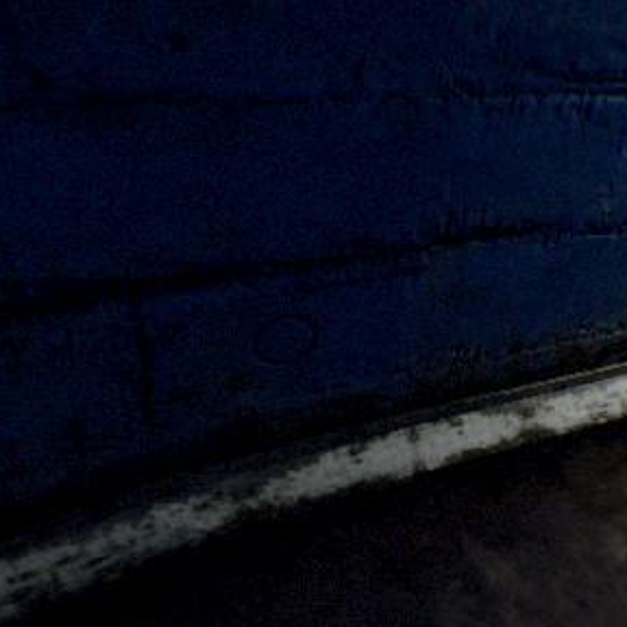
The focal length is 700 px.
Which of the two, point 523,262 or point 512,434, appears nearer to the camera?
point 523,262

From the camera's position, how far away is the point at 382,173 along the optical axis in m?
1.44

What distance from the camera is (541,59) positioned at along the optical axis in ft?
4.81

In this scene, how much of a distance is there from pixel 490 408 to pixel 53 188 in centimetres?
119

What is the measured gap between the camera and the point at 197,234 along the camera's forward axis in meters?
1.33

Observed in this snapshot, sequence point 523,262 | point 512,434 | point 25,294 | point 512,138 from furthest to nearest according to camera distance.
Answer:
point 512,434, point 523,262, point 512,138, point 25,294

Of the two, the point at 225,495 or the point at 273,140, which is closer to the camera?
the point at 273,140

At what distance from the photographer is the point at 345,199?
1.43m

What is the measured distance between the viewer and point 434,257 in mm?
1587

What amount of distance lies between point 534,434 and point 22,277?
1.34 m

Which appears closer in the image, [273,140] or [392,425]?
[273,140]

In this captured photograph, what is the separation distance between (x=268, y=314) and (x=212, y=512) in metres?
0.47

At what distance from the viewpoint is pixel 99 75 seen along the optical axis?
116 cm

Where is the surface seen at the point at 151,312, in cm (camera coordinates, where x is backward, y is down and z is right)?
(-136, 1, -29)

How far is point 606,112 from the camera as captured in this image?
1.59 metres

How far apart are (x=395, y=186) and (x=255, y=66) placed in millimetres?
364

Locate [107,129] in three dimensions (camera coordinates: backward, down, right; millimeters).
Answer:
(-1197, -273, -306)

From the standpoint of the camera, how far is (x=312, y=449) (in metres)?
1.66

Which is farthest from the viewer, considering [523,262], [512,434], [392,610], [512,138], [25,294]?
[512,434]

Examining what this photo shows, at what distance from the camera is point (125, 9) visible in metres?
1.14

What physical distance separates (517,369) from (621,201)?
0.50 metres

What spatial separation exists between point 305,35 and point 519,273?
768mm

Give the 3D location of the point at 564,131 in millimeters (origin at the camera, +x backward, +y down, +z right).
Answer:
(-1568, -399, 570)
